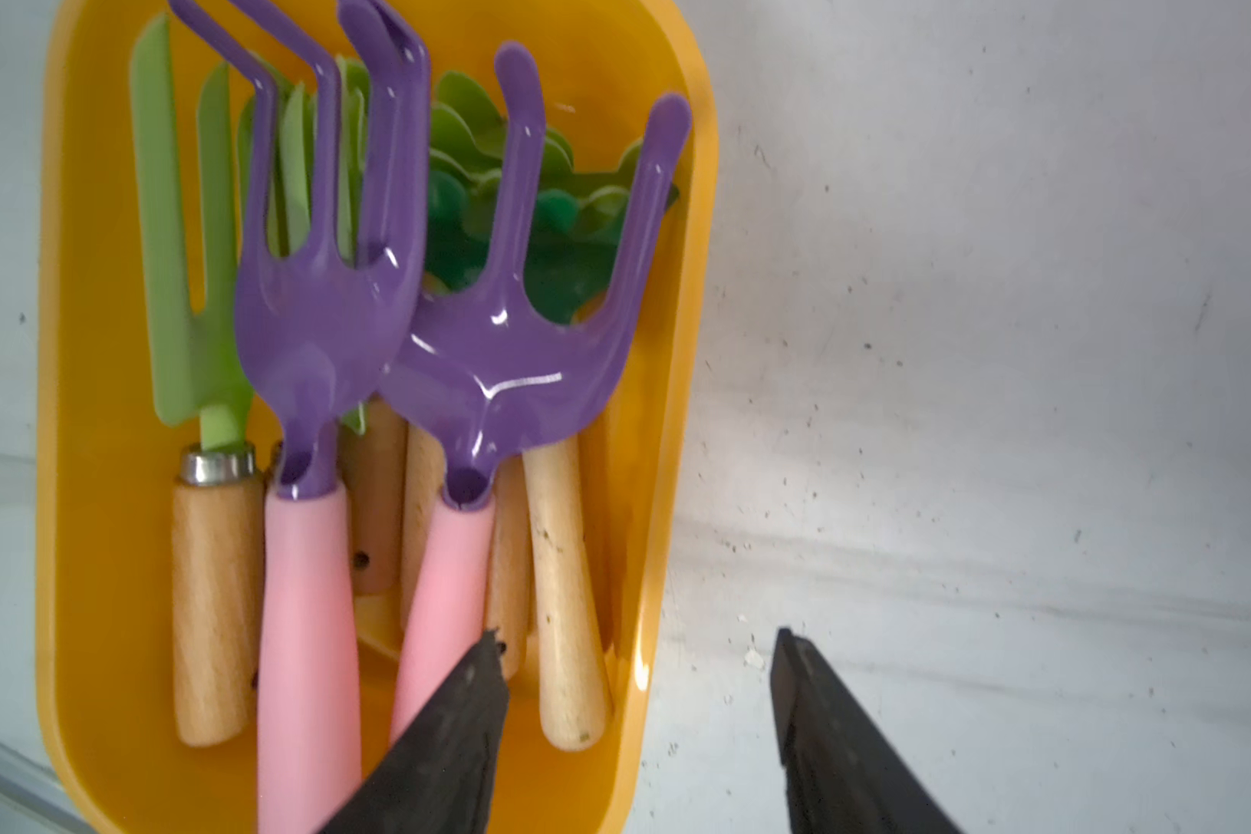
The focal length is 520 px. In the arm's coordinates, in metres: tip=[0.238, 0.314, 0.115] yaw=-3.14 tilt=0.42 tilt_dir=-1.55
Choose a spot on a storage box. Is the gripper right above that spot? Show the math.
Storage box: at (77, 232)
Where the gripper would land: (648, 587)
Error right in the picture ≈ -0.143 m
Error up in the picture ≈ 0.080 m
Picture right, in the arm's axes = (cos(yaw), sin(yaw)) = (cos(-3.14), sin(-3.14)) = (-1.000, -0.002)
Picture up, in the arm's axes = (-sin(yaw), cos(yaw)) = (0.002, -1.000)
Move = error right · picture right + error up · picture up = -0.143 · (-1.000, -0.002) + 0.080 · (0.002, -1.000) = (0.143, -0.080) m
New position = tip + move = (0.238, 0.314) + (0.143, -0.080) = (0.381, 0.234) m
Distance to move = √(0.143² + (-0.080)²) = 0.164 m
Lined up (within 0.02 m)? 0.164 ≥ 0.02, so no
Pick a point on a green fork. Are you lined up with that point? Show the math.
Green fork: at (180, 271)
Where the gripper would land: (648, 587)
Error right in the picture ≈ -0.120 m
Error up in the picture ≈ 0.071 m
Picture right, in the arm's axes = (cos(yaw), sin(yaw)) = (cos(-3.14), sin(-3.14)) = (-1.000, -0.002)
Picture up, in the arm's axes = (-sin(yaw), cos(yaw)) = (0.002, -1.000)
Move = error right · picture right + error up · picture up = -0.120 · (-1.000, -0.002) + 0.071 · (0.002, -1.000) = (0.120, -0.071) m
New position = tip + move = (0.238, 0.314) + (0.120, -0.071) = (0.358, 0.243) m
Distance to move = √(0.120² + (-0.071)²) = 0.139 m
Lined up (within 0.02 m)? 0.139 ≥ 0.02, so no
